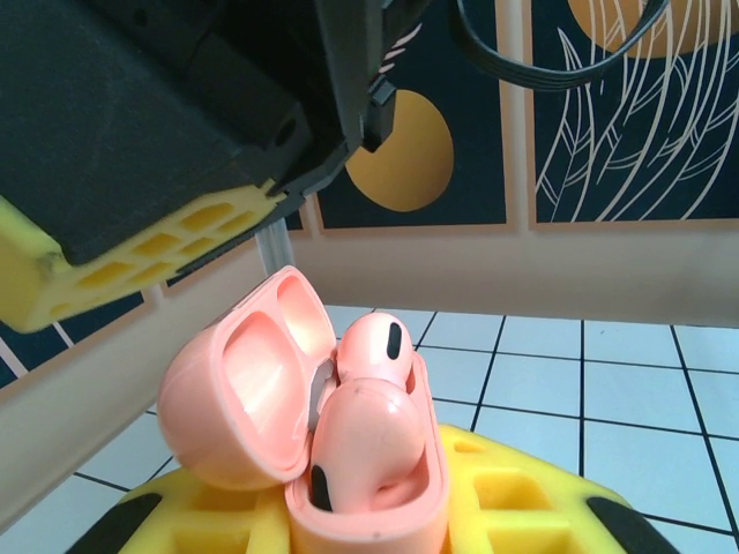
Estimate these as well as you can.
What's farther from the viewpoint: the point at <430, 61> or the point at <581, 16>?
The point at <430, 61>

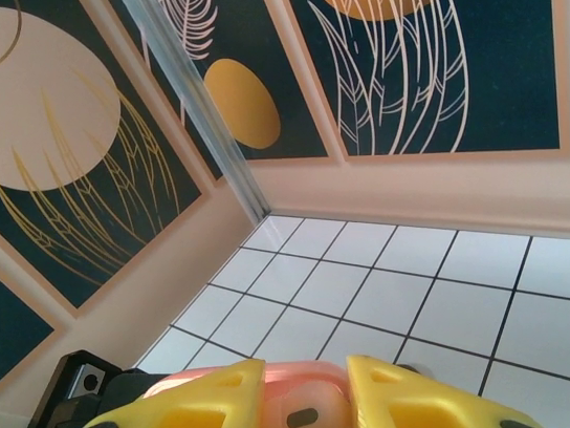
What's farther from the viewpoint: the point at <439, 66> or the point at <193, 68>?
The point at <193, 68>

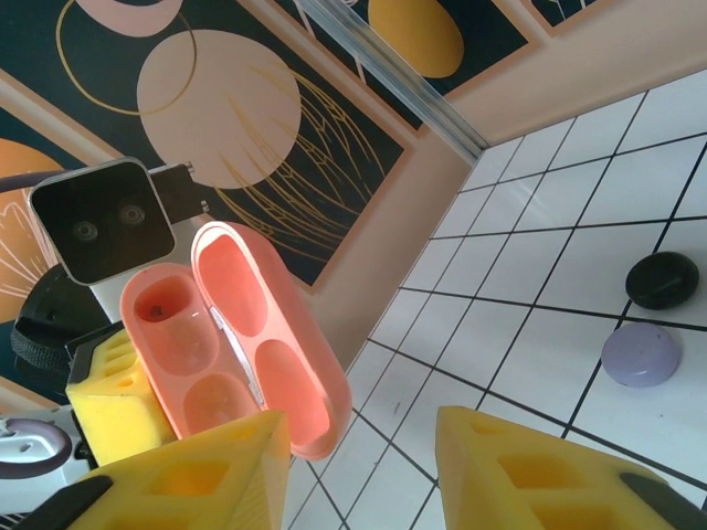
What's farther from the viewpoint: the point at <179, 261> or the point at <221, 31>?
The point at <221, 31>

